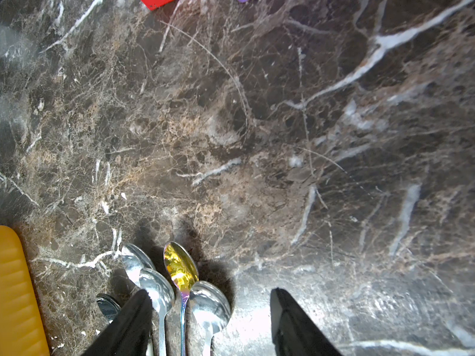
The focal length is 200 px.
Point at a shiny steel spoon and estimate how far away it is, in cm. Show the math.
Pixel: (210, 308)
Edges: (196, 320), (230, 311)
Size in the image = sqrt((230 - 196)^2 + (320 - 311)^2) = 35 px
Real size: about 2.9 cm
Distance from the camera = focal length * real size / size in the image = 200 * 2.9 / 35 = 16.6 cm
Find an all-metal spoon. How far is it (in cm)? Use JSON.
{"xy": [153, 281], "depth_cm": 18.1}
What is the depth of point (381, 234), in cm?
12.6
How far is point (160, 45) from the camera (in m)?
0.184
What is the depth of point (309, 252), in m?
0.143
